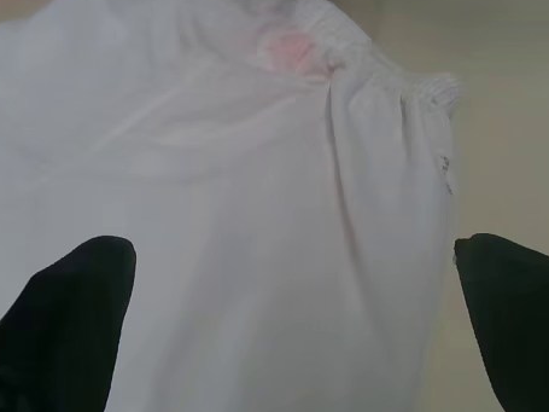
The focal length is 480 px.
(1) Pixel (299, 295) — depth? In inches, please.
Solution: 7.6 in
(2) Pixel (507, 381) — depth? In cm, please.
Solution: 8.4 cm
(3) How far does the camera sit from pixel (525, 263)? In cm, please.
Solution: 8.1 cm
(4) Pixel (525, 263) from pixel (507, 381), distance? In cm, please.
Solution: 2.1 cm
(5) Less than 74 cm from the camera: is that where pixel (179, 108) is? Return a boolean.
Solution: true
